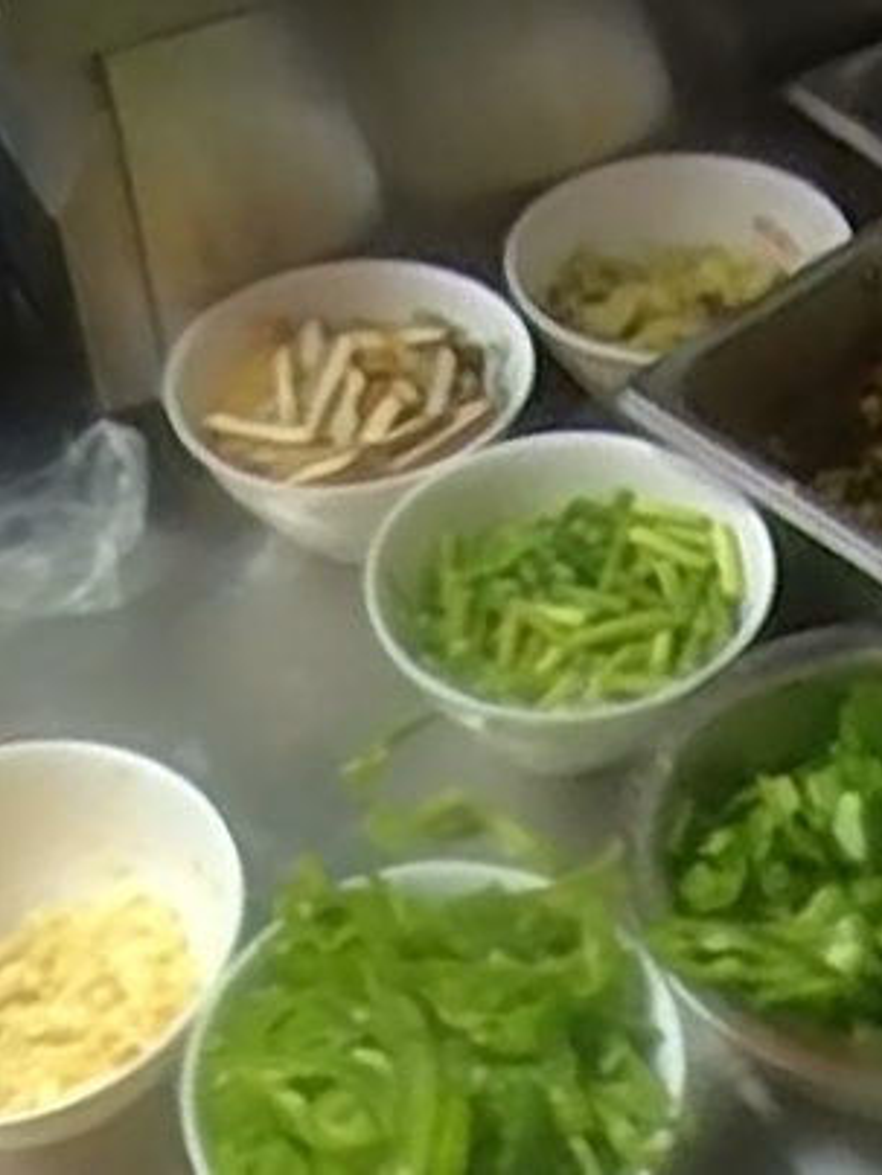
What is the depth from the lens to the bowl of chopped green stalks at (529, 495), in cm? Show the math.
Edge pixels: (690, 461), (439, 712)
Physical span across the view ≈ 13.1 cm
Span in the image = √((690 − 439)² + (712 − 461)²) = 355 px
Focal length ≈ 2130 px
Depth = focal length × physical span / span in the image = 2130 × 13.1 / 355 = 78.6 cm
